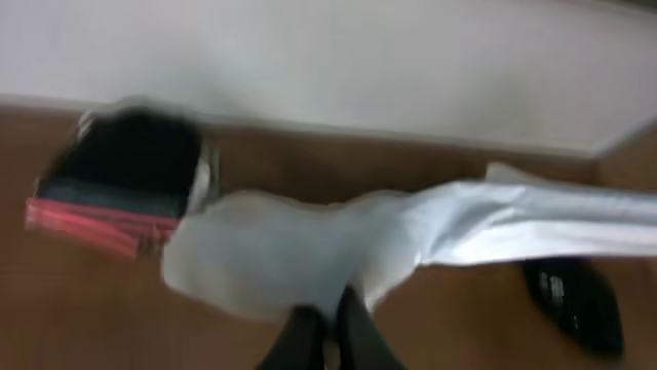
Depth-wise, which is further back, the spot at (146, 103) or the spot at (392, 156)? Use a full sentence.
Comparing the spot at (146, 103) with the spot at (392, 156), the object at greater depth is the spot at (392, 156).
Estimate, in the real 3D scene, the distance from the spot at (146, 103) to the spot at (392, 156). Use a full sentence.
The direct distance between the spot at (146, 103) and the spot at (392, 156) works out to 0.523 m.
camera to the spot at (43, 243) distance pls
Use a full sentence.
From the lens, the spot at (43, 243) is about 0.512 m away.
